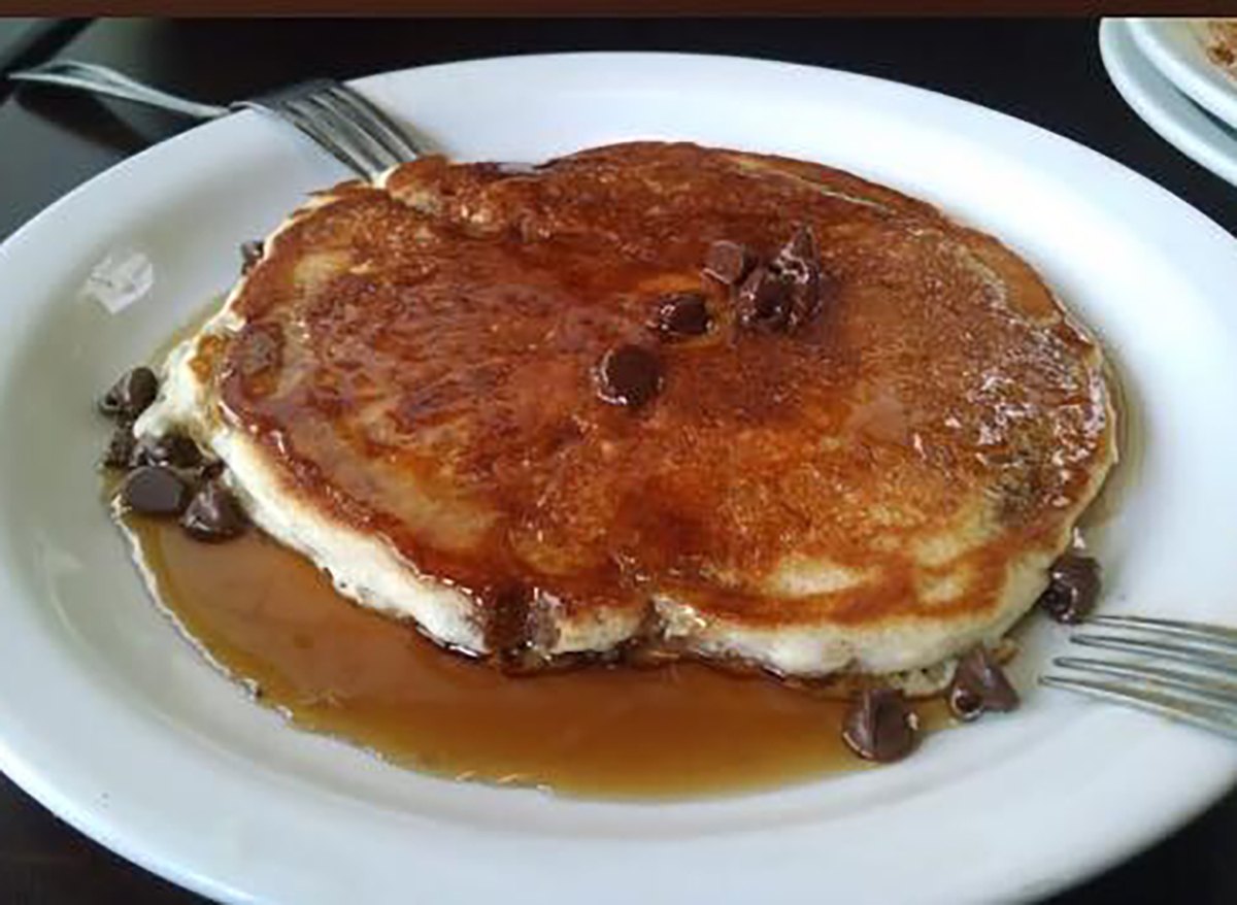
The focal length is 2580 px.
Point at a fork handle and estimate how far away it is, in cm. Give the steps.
Location: (115, 87)
Endpoints: (8, 74), (227, 113)
Size in the image = √((227 − 8)² + (113 − 74)²) = 222 px
Real size ≈ 5.0 cm
Depth = focal length × real size ÷ size in the image = 2580 × 5.0 ÷ 222 = 58.1 cm
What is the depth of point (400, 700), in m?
0.42
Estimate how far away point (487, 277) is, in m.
0.48
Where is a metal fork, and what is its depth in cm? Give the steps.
Location: (287, 104)
Endpoints: (8, 74), (421, 148)
Size in the image = √((421 − 8)² + (148 − 74)²) = 420 px
Real size ≈ 8.7 cm
Depth = focal length × real size ÷ size in the image = 2580 × 8.7 ÷ 420 = 53.4 cm
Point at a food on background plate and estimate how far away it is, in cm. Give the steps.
Location: (647, 425)
Endpoints: (135, 372), (1107, 469)
Size in the image = √((1107 − 135)² + (469 − 372)²) = 977 px
Real size ≈ 17.0 cm
Depth = focal length × real size ÷ size in the image = 2580 × 17.0 ÷ 977 = 44.9 cm
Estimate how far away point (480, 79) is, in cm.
55.2
